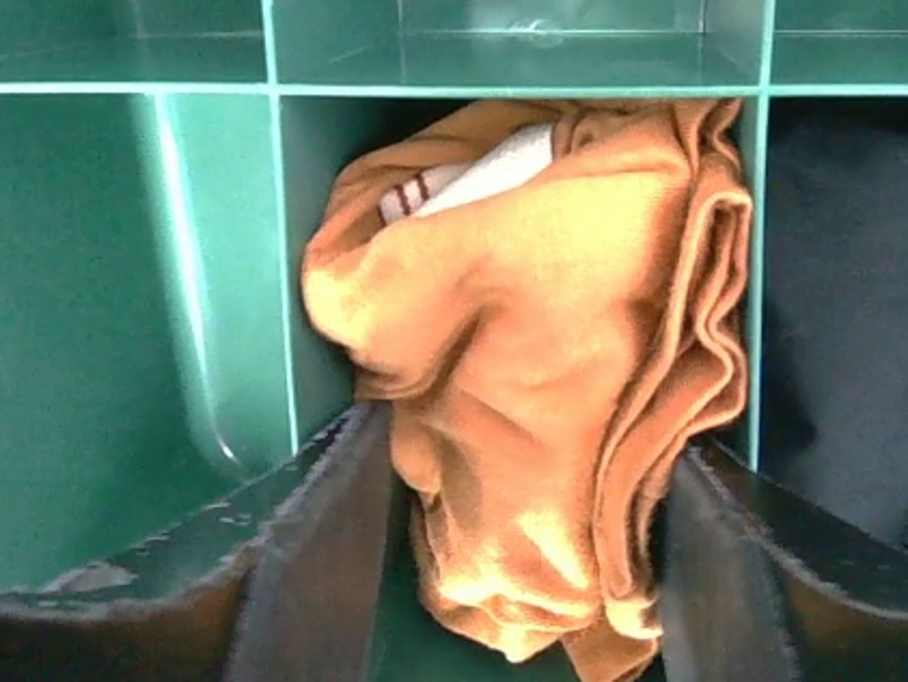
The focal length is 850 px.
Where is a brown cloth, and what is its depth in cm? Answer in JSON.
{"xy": [542, 329], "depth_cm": 11.8}
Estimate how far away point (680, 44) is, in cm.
14.1
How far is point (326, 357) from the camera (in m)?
0.127
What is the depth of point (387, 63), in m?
0.123
